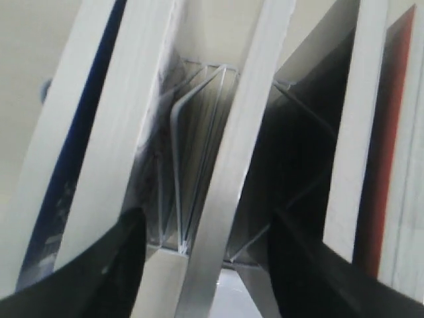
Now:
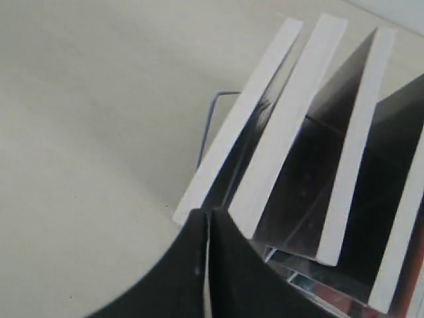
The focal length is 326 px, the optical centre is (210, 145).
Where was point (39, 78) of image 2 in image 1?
out of view
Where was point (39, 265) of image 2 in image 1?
out of view
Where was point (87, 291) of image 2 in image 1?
out of view
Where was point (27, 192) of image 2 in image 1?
out of view
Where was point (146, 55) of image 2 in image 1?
[24, 36]
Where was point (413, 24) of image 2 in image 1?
out of view
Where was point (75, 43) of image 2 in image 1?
out of view
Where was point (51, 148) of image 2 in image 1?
out of view
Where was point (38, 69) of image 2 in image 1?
out of view
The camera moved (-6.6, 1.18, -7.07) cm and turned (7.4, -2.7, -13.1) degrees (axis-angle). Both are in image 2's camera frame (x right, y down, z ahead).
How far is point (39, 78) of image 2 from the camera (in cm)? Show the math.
Same point in image 1: out of view, so can't triangulate
Estimated depth ≈ 43.5 cm
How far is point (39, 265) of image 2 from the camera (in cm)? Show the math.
Same point in image 1: out of view, so can't triangulate
Estimated depth ≈ 37.0 cm
